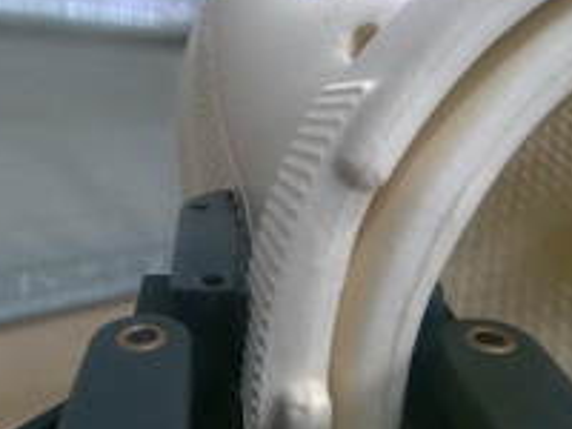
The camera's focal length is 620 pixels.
Camera distance of the spot at pixel (476, 15) in inches? No need to be exact.
=> 3 inches
I want to know how far the spot at pixel (233, 318) is from the camera. [inches] No need to be exact.
=> 3 inches
Are the camera and the spot at pixel (501, 64) separated by more than 5 inches? Write 1 for yes and 0 for no.
=> 0
What's the distance from my viewpoint to the spot at pixel (181, 12) in inches? No need to be exact.
=> 21 inches
How much is the distance from the spot at pixel (141, 381) to the spot at pixel (476, 15) in inches? No need to be exact.
=> 2 inches
What depth would a depth sensor at the camera report for the spot at pixel (496, 32) in inches? No need to be exact.
=> 3 inches
What is the depth value of the spot at pixel (313, 367) in inches? No need to be exact.
=> 3 inches
Can you estimate how far the spot at pixel (501, 64) is from the spot at pixel (181, 12) in inches? No need to be exact.
=> 19 inches
